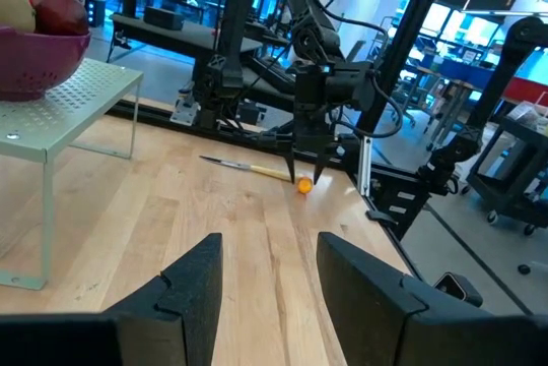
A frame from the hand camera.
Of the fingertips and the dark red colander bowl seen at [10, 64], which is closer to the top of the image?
The dark red colander bowl seen at [10, 64].
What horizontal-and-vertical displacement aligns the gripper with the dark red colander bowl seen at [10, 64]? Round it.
0.20 meters to the left; 0.06 meters up.
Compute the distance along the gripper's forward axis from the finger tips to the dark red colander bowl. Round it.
0.19 meters.
